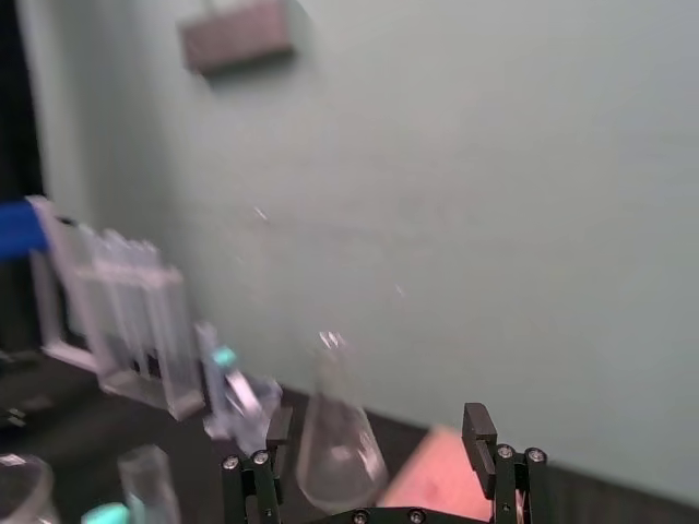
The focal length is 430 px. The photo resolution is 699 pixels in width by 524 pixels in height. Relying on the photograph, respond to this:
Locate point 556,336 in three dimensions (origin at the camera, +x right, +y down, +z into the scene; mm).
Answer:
(309, 106, 644)

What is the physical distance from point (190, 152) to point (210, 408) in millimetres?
638

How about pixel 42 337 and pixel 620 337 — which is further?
pixel 42 337

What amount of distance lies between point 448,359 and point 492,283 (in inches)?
6.57

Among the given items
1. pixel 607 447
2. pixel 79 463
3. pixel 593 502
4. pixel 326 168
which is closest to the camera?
pixel 593 502

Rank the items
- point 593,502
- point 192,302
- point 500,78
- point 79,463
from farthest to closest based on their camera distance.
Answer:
point 192,302, point 500,78, point 79,463, point 593,502

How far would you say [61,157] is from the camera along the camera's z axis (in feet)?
4.26

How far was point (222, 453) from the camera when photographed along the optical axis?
0.48 meters

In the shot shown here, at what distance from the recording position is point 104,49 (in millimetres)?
1051

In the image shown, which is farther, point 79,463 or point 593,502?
point 79,463

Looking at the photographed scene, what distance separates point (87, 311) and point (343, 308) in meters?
0.44

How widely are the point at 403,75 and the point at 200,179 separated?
541mm

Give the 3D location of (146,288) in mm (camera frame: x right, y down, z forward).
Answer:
(-246, 27, 515)

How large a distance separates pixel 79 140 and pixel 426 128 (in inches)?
41.82

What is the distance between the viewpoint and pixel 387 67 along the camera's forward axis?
0.68m

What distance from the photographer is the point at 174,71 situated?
940mm

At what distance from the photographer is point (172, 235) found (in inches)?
43.29

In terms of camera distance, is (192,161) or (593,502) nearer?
(593,502)

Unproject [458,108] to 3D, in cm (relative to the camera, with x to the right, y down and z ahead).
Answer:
(15.8, -23.4, 63.5)

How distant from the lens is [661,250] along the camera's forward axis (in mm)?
543

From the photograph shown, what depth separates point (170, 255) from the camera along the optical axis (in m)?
1.12

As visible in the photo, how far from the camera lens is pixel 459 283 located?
708 millimetres

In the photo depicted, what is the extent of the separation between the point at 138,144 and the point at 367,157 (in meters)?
0.67
